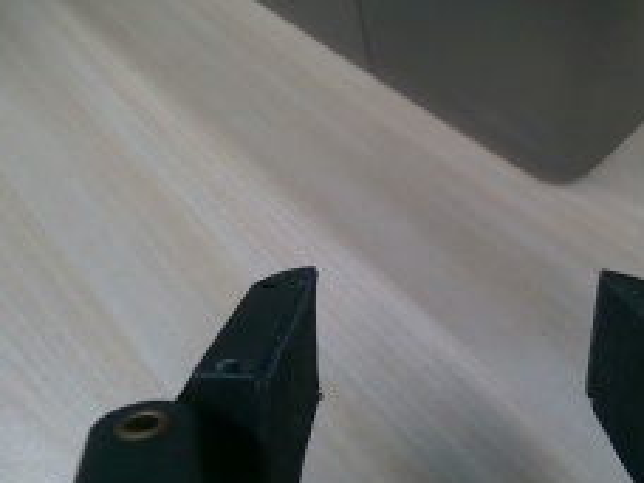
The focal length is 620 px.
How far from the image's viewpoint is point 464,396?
133 millimetres

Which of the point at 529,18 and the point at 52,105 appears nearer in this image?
the point at 529,18

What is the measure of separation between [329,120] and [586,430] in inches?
4.33

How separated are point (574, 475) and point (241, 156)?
12.1 cm

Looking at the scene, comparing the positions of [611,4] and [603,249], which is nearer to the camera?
[611,4]

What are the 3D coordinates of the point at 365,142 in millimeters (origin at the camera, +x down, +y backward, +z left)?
(-28, -176, -13)

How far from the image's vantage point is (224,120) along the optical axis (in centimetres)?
18.9

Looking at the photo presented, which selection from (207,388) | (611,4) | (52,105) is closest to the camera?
(207,388)

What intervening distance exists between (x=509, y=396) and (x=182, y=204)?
10.1 cm

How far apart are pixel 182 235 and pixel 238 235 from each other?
1.5cm

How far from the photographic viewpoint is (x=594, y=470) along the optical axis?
12.0 cm

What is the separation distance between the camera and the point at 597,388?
9.3cm

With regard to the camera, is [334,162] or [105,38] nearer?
[334,162]

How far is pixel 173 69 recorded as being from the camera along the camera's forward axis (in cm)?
20.5

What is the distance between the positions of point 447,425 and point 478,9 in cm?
8.9

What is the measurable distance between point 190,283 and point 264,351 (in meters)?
0.09

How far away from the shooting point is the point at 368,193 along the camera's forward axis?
167 millimetres

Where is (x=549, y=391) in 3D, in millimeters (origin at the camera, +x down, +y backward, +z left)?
(33, -130, -51)

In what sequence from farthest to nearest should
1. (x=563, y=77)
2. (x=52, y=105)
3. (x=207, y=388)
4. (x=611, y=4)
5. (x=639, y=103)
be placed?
(x=52, y=105) > (x=639, y=103) > (x=563, y=77) > (x=611, y=4) > (x=207, y=388)

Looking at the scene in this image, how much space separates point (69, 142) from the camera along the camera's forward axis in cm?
19.5

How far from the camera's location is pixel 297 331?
0.09 metres

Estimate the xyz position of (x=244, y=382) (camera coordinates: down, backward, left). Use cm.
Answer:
(1.6, -6.9, 0.8)

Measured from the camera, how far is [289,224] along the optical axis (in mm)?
166
